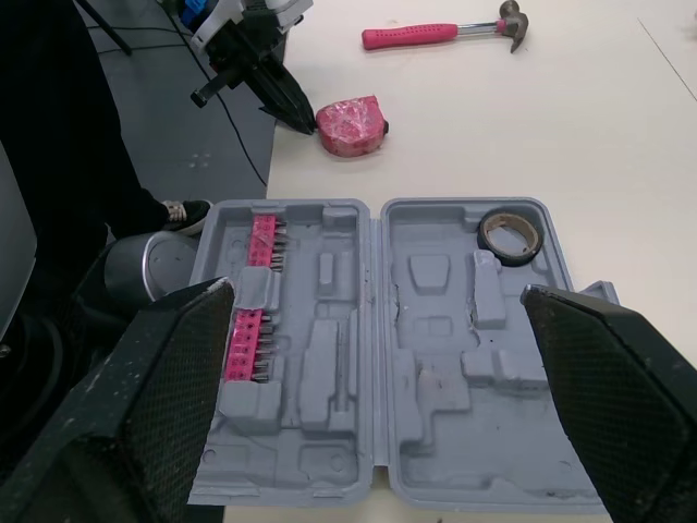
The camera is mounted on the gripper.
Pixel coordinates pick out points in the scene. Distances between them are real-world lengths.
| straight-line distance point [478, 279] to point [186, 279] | 0.252m |
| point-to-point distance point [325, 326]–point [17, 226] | 0.175m |
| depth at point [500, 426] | 0.239m |
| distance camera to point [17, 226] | 0.223m |
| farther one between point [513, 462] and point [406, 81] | point [406, 81] |
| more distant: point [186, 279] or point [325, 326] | point [186, 279] |
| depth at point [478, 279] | 0.277m |
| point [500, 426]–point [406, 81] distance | 0.333m |
